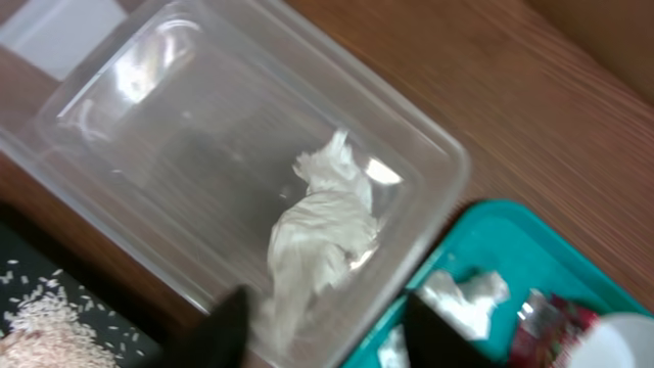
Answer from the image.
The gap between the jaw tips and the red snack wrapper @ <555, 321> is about 0.282 m.
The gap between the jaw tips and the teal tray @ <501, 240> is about 0.284 m.
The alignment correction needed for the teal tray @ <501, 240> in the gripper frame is 0.169 m to the right and 0.119 m down.
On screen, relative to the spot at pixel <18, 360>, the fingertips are higher.
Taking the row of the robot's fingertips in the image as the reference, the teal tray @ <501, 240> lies above it.
